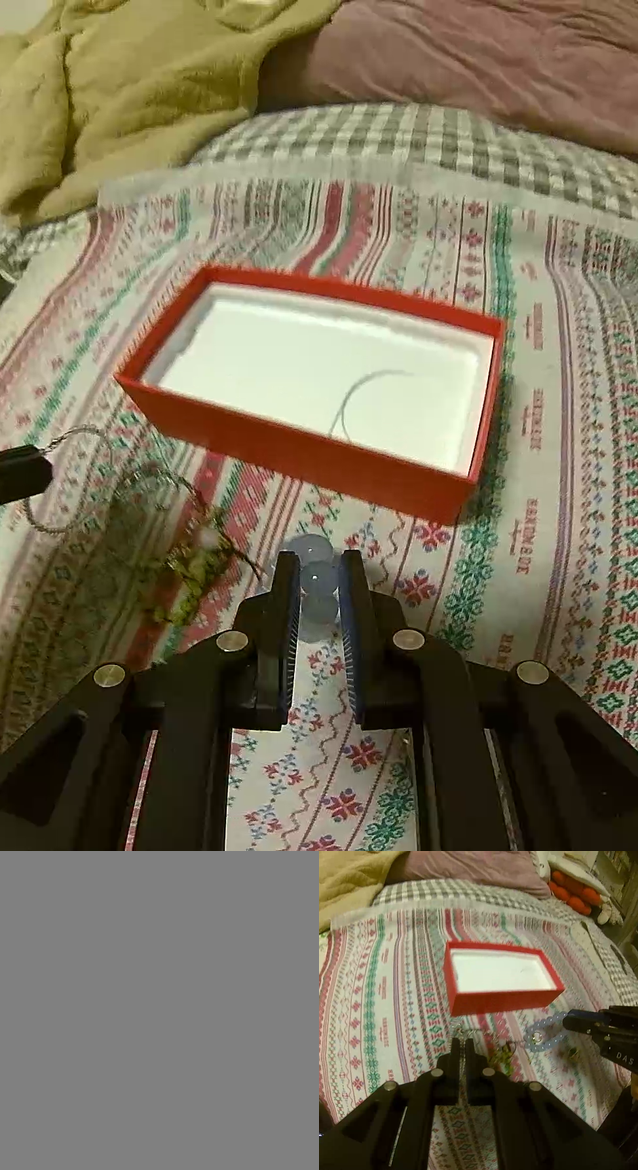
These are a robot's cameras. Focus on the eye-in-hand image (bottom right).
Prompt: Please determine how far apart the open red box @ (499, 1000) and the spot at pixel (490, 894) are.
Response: 38.7 cm

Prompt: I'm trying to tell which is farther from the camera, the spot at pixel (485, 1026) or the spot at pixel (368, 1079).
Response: the spot at pixel (485, 1026)

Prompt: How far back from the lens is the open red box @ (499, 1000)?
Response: 19.5 cm

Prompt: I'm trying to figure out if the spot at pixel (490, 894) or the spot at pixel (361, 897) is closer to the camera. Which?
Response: the spot at pixel (361, 897)

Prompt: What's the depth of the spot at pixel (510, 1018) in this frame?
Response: 23.1 cm

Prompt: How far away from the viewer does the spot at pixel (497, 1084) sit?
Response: 7.0 cm

